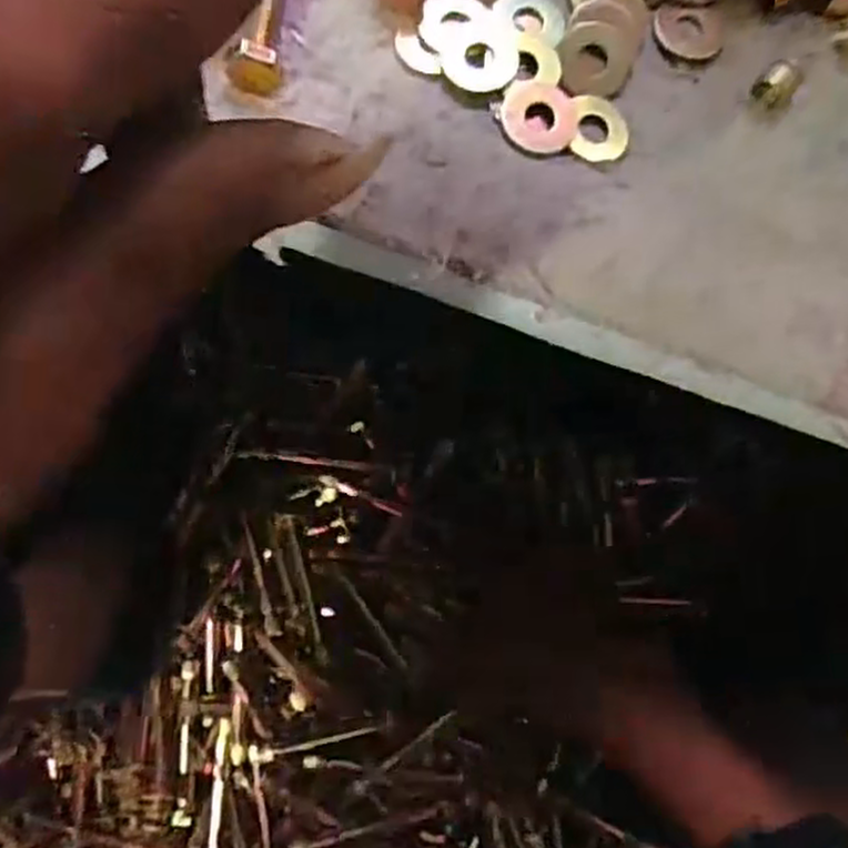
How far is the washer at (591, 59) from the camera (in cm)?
28.2
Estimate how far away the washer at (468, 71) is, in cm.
27.6
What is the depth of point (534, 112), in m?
0.27
